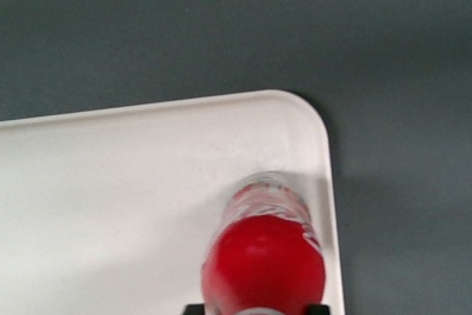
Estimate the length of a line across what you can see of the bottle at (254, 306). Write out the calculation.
True size ≈ 3.4 cm
Edges: (207, 306), (307, 306)
Apparent size = 307 − 207 = 100 px
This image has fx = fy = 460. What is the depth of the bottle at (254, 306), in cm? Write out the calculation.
Depth = focal length × true size / apparent size = 460 × 3.4 / 100 = 15.6 cm
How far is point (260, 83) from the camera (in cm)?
28.4
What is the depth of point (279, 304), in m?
0.15
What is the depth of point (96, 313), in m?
0.31
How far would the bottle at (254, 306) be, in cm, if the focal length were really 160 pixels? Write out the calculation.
Depth = focal length × true size / apparent size = 160 × 3.4 / 100 = 5.4 cm
